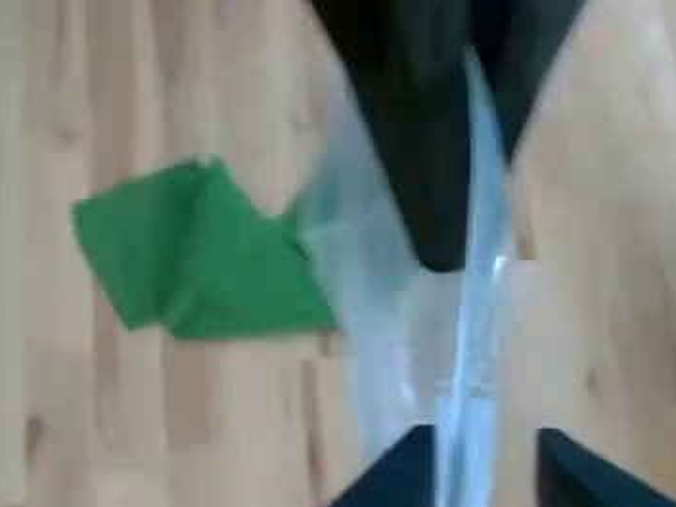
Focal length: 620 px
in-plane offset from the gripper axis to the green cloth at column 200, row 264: 16.1 centimetres left and 3.6 centimetres down.
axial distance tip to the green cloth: 29.8 centimetres.
